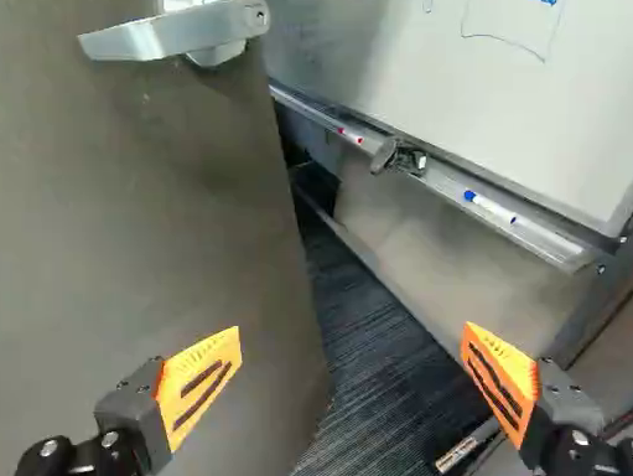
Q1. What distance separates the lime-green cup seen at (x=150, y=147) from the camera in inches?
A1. not in this picture

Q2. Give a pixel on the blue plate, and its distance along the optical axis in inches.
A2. not found

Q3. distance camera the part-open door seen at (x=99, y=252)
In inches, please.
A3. 11.3

